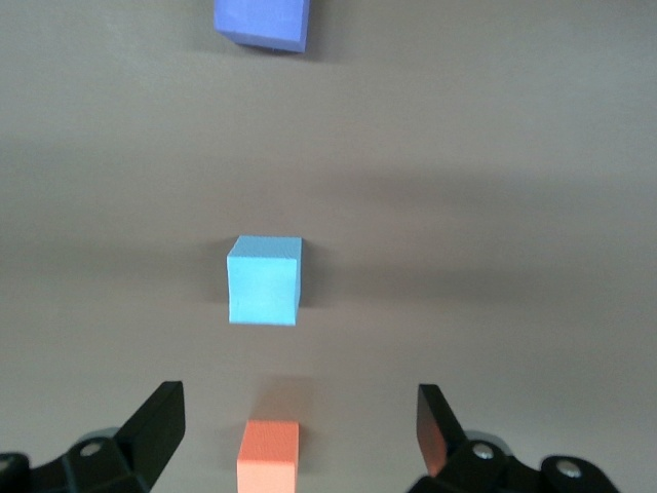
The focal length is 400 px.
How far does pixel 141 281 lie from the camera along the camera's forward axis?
39.8 centimetres

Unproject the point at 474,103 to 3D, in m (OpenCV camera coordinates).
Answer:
(0.126, -0.127, 0.346)

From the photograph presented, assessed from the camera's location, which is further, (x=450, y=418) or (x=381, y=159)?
(x=381, y=159)

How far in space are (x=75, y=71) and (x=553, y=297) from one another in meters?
0.497

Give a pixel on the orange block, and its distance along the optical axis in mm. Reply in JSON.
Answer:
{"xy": [267, 454], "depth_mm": 418}

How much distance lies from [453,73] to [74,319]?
1.446 ft

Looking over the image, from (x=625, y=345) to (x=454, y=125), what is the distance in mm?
315

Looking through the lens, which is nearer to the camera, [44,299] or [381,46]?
[381,46]

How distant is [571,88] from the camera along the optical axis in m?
0.344

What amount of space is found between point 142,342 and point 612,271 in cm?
49.6

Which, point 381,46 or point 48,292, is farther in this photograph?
point 48,292

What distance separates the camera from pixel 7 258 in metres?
0.387

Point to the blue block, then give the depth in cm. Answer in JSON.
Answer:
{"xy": [264, 280], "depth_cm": 33.6}

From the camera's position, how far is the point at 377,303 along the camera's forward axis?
41.1 cm

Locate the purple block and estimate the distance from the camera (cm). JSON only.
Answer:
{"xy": [262, 23], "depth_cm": 27.0}

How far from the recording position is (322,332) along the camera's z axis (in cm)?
42.1

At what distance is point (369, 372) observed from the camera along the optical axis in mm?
439

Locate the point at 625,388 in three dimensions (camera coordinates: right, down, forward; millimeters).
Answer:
(339, 162, 453)

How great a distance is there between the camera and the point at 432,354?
432 mm

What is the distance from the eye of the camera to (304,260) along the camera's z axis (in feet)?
1.292
